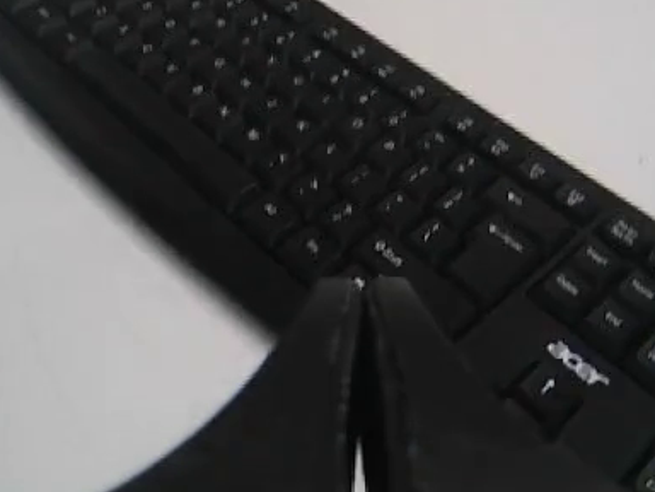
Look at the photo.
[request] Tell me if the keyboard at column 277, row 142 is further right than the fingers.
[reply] no
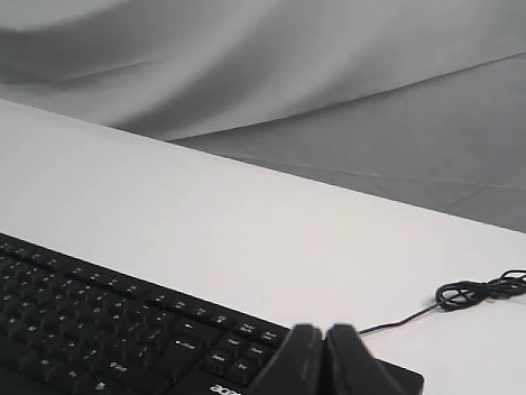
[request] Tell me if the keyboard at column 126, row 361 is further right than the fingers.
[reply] no
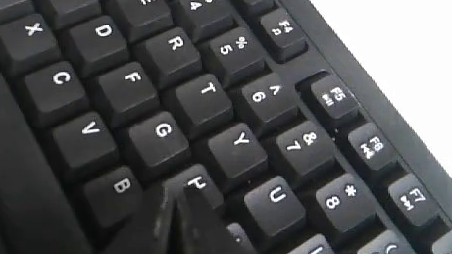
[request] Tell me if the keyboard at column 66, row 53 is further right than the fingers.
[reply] no
